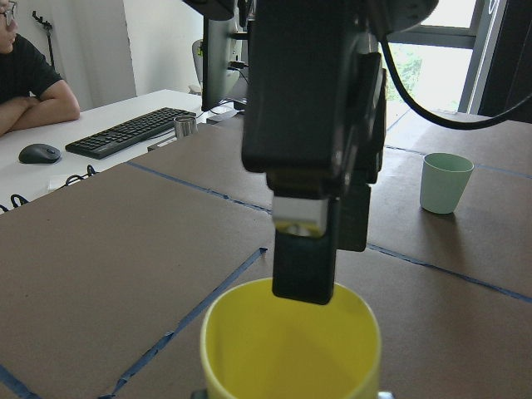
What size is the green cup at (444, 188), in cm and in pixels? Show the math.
Actual size ≈ 10.0 cm
Edges: (441, 213), (450, 154)
Size in pixels = √((450 - 441)² + (213 - 154)²) = 60 px
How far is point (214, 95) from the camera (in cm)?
103.6
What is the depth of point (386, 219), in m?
0.621
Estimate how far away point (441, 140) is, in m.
0.937
